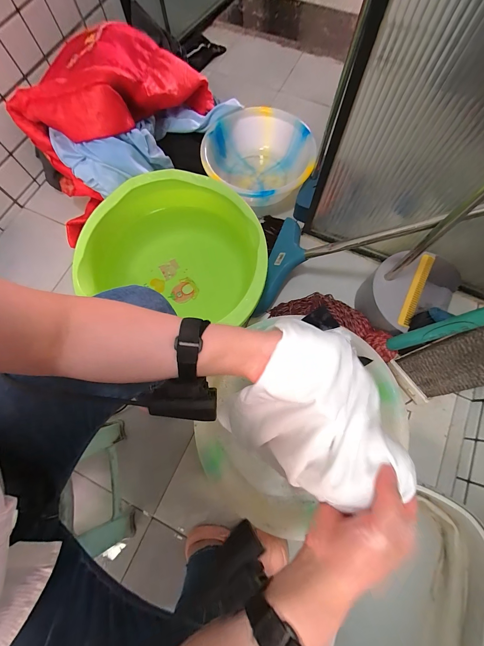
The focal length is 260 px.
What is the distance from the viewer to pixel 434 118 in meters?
0.467

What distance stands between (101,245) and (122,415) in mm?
465

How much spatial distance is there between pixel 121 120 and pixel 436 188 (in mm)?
745

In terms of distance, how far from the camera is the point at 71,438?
0.366 metres

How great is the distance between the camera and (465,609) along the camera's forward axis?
490 millimetres

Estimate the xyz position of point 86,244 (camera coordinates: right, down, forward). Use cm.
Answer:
(-41.8, -21.1, 71.0)

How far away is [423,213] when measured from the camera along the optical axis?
2.036 feet

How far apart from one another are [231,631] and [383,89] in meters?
0.761

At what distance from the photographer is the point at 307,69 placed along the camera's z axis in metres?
1.049

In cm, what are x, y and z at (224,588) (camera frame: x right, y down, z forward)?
(-1.5, 22.2, 22.2)

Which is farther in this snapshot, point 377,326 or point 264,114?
point 264,114

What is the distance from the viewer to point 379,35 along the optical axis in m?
0.413

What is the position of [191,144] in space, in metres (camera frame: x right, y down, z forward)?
(-0.155, -0.549, 0.816)

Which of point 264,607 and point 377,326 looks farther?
point 377,326

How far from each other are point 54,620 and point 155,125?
3.456ft

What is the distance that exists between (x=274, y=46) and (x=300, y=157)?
634mm

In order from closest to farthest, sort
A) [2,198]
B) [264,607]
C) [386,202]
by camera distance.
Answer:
[264,607] < [386,202] < [2,198]

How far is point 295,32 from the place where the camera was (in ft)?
3.910

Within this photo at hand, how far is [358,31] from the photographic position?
1.576 feet

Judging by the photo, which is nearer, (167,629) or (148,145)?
(167,629)

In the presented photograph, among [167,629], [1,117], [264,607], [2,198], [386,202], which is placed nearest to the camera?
[264,607]

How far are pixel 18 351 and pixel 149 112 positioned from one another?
822 millimetres

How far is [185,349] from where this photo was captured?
0.267m
